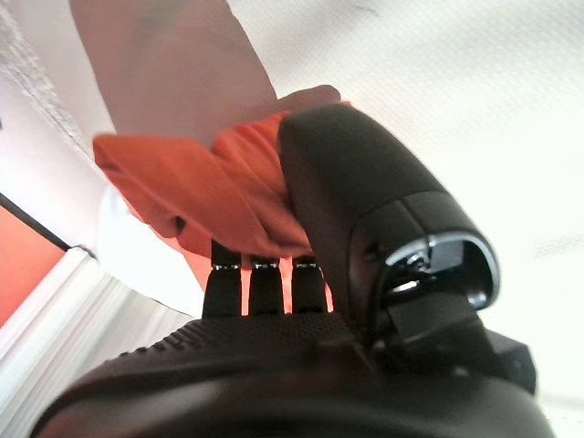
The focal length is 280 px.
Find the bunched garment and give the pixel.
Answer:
[182,182]

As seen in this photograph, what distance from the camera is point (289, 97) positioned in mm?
167

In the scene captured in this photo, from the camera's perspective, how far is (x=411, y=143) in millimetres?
159

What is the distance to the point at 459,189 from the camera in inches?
6.67

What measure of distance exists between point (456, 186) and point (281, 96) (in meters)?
0.119

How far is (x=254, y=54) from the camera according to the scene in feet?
0.526

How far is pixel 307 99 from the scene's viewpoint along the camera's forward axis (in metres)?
0.163

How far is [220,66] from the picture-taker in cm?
17.2

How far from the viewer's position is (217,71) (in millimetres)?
175

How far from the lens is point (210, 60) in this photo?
17.2cm

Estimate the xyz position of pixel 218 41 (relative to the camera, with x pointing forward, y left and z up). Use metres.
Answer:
(0.164, 0.041, 0.101)

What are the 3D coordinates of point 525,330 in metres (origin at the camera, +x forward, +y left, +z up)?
(0.250, -0.213, -0.104)
